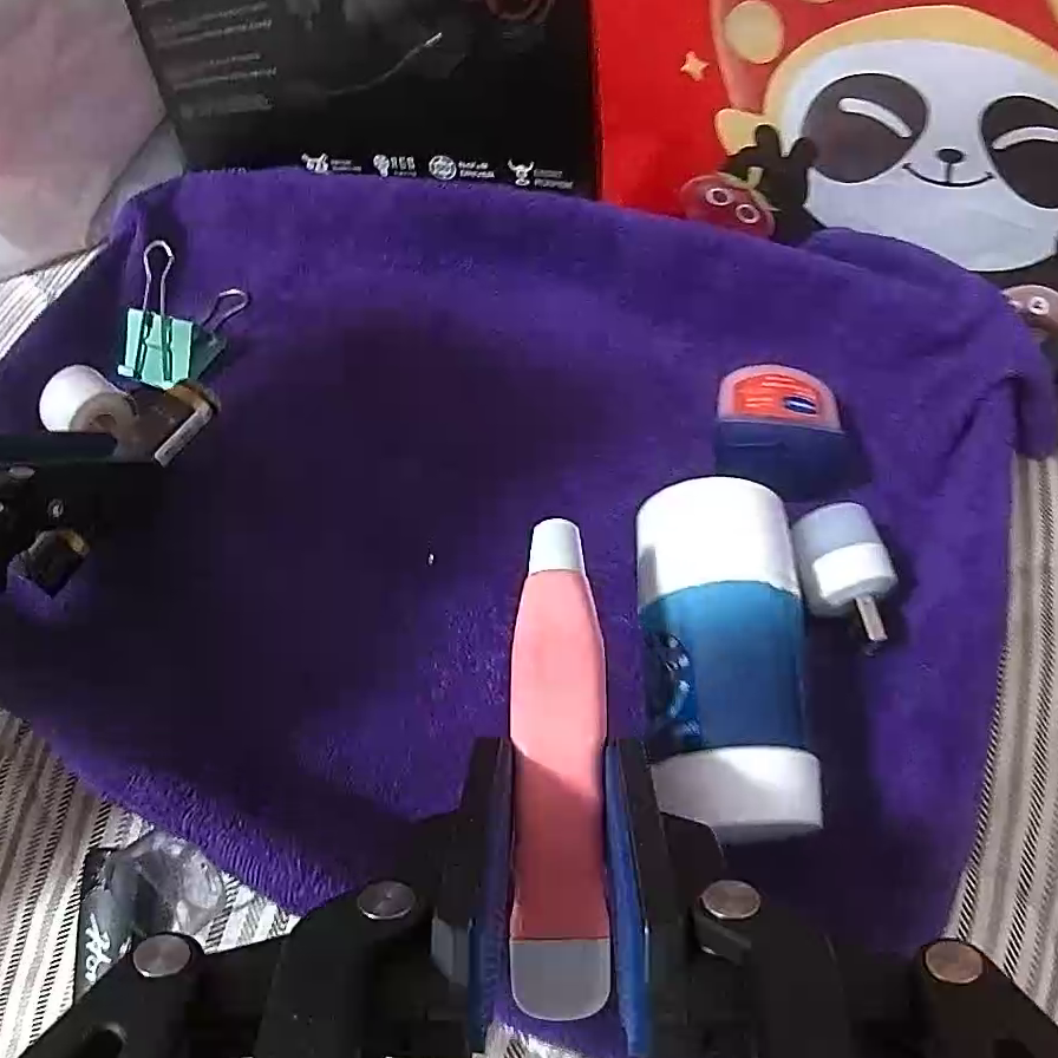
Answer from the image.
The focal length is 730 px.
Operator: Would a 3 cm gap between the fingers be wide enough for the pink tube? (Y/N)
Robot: Y
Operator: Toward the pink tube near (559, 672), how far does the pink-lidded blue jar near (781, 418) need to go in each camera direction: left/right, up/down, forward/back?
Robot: left by 5.8 cm, then down by 5.8 cm, then back by 5.9 cm
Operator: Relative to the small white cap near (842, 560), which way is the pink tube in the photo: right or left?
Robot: left
